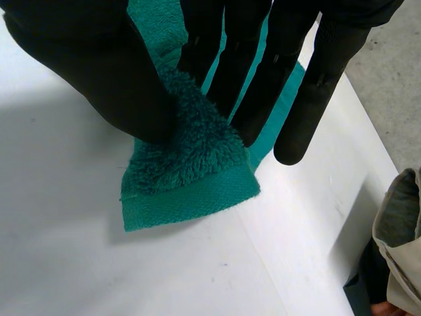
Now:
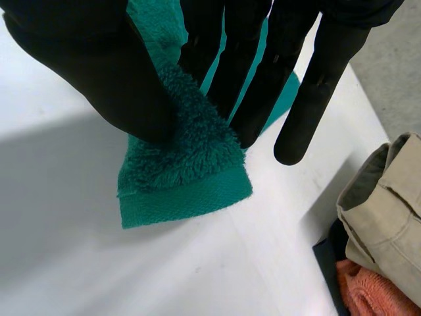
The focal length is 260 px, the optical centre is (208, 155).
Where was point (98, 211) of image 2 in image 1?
[101, 252]
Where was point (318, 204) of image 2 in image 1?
[343, 235]
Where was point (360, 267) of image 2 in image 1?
[407, 313]
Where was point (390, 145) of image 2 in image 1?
[416, 170]
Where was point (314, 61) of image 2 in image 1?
on the gripper
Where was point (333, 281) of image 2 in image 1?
out of view
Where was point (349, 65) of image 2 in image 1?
[352, 87]
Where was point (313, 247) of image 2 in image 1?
[344, 287]
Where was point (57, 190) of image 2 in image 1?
[47, 224]
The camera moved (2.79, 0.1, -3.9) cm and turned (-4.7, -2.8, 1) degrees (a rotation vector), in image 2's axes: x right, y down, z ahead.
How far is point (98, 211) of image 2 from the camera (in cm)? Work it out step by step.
Match in image 1: (101, 252)
Lens distortion: small
With the camera's turn undone = (101, 252) rotated by (4.7, 2.8, -1) degrees = (120, 229)
Parallax in x = 120 - 98 = 22 px
Pixels from centre = 120 - 208 = -88 px
Depth = (focal length · move right - pixels from centre · move ahead) / parallax = (260 · 2.79 - (-88) · (-3.9)) / 22 = (725.4 - 343.2) / 22 = 382.2 / 22 = 17.4 cm
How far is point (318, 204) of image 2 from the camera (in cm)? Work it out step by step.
Match in image 1: (343, 235)
Lens distortion: small
With the camera's turn undone = (343, 235) rotated by (4.7, 2.8, -1) degrees = (358, 212)
Parallax in x = 358 - 318 = 40 px
Pixels from centre = 358 - 208 = 150 px
Depth = (focal length · move right - pixels from centre · move ahead) / parallax = (260 · 2.79 - 150 · (-3.9)) / 40 = (725.4 - (-585)) / 40 = 1310.4 / 40 = 32.8 cm
